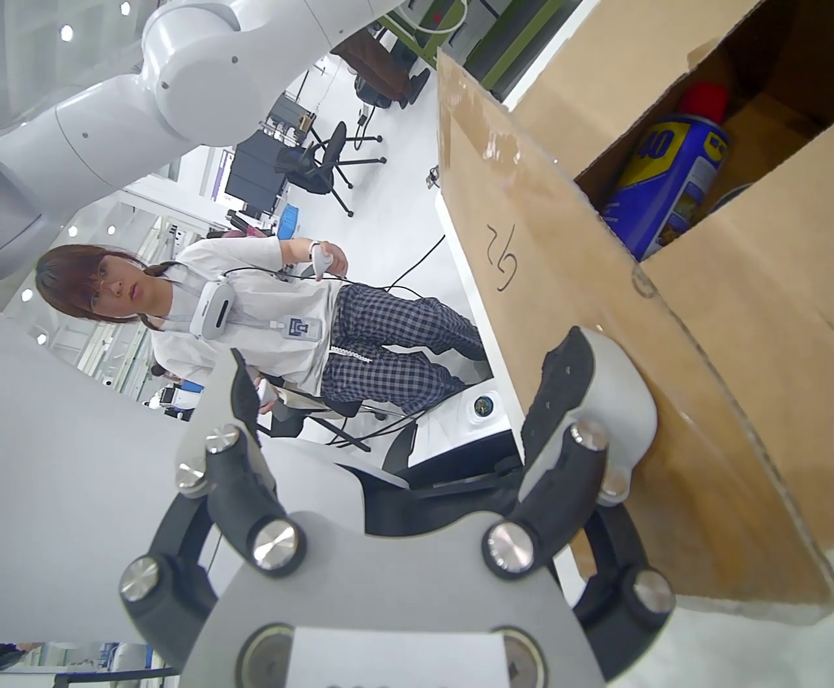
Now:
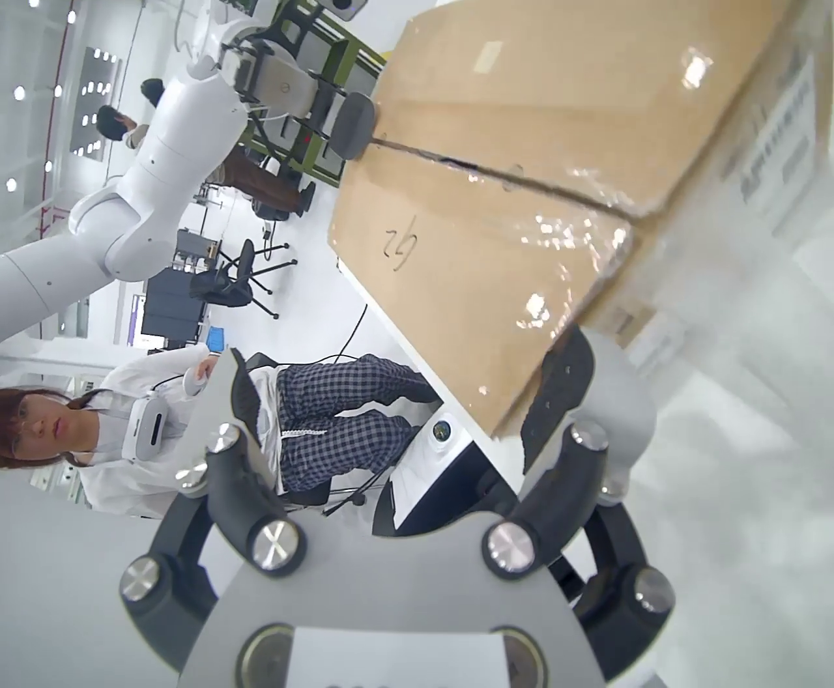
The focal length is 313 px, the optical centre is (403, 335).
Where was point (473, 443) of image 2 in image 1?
[509, 431]
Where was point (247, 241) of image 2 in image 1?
[341, 124]
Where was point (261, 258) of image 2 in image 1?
[351, 146]
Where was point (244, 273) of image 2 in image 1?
[330, 159]
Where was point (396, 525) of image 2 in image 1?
[409, 463]
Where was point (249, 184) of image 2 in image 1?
[358, 56]
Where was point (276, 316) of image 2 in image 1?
[351, 214]
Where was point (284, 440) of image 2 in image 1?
[331, 354]
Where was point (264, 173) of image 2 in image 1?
[377, 47]
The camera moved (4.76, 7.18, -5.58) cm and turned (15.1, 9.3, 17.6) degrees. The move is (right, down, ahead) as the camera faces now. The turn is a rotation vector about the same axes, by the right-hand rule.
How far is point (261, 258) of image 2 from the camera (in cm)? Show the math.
In image 1: (351, 146)
Lens distortion: small
With the camera's turn undone = (351, 146) rotated by (-15.1, -9.3, -17.6) degrees = (265, 267)
Parallax in y = 267 − 258 = 9 px, too small to triangulate
Estimated depth ≈ 324.9 cm
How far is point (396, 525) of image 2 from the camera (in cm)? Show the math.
In image 1: (409, 463)
Lens distortion: small
With the camera's turn undone = (409, 463) rotated by (-15.1, -9.3, -17.6) degrees = (414, 571)
Parallax in y = 571 − 525 = 46 px
Pixels from centre = 571 − 335 = 236 px
Depth = (focal length × move down − pixels from centre × move ahead) ÷ parallax = (313 × 7.18 − 236 × (-5.58)) ÷ 46 = (2247.34 − (-1316.88)) ÷ 46 = 3564.22 ÷ 46 = 77.5 cm
